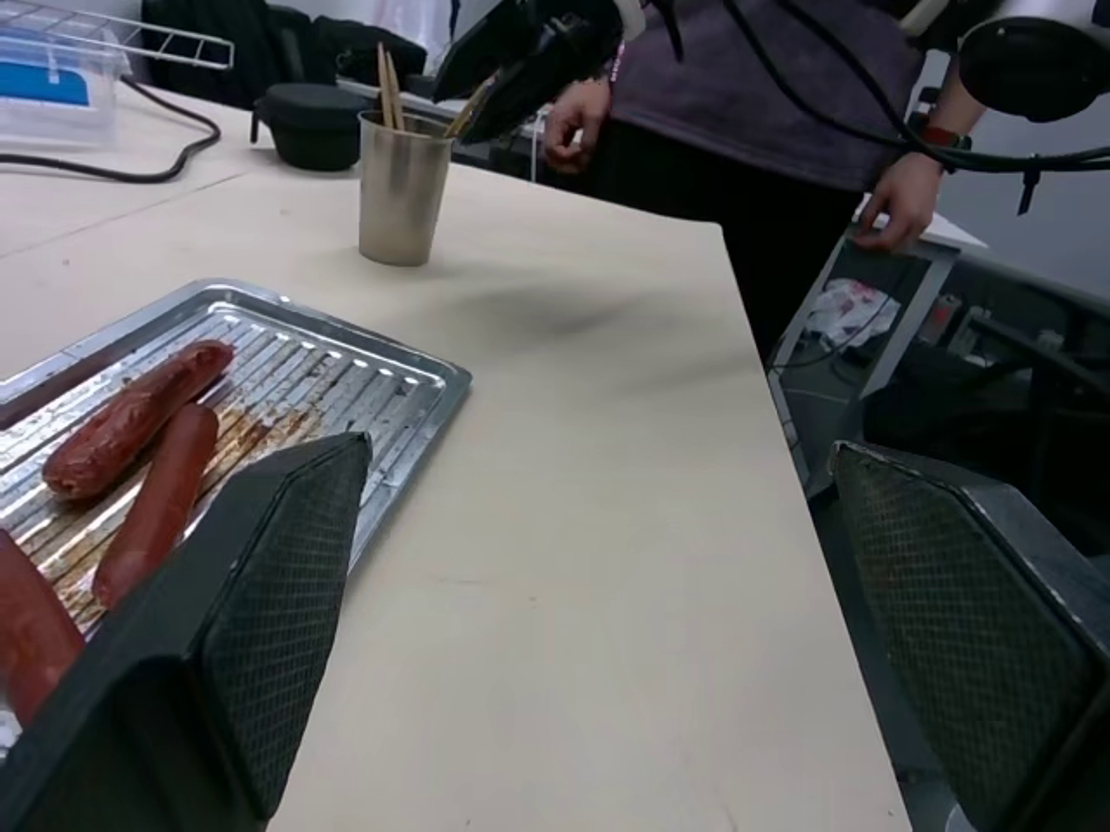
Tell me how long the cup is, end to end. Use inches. 3.8 inches
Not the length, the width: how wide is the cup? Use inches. 2.1 inches
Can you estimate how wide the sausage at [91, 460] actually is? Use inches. 0.8 inches
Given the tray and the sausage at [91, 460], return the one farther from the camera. The tray
